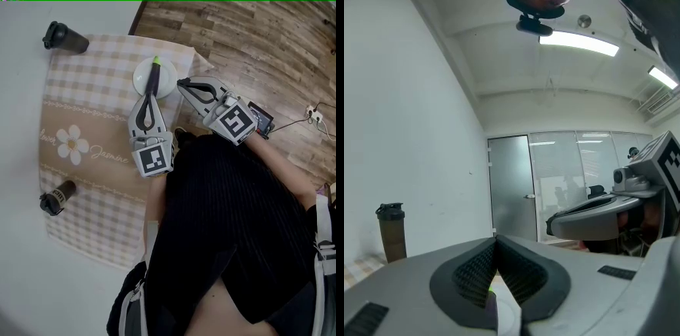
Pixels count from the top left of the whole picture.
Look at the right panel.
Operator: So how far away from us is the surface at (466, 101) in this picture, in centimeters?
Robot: Roughly 152.4 cm from the viewpoint.
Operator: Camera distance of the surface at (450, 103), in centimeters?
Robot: Estimated at 104.0 cm.
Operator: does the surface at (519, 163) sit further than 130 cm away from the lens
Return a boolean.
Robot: True
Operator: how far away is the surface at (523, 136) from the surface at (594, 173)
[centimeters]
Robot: Estimated: 188.9 cm.
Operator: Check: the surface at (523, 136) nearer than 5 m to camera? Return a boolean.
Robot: True
